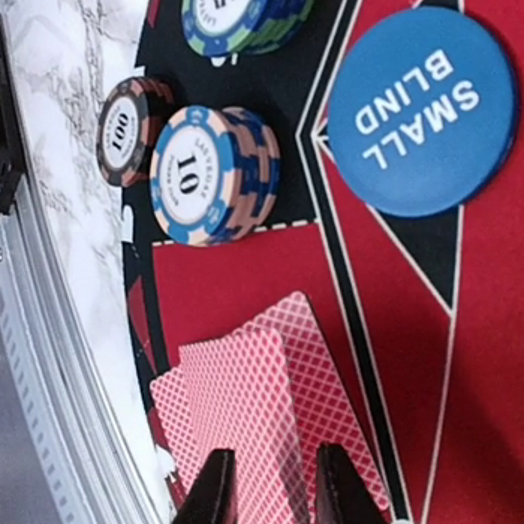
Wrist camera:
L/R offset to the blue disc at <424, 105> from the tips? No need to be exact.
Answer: 3 cm right.
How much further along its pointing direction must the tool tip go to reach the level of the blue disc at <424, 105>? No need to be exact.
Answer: 5 cm.
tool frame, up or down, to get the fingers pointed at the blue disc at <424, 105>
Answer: Up.
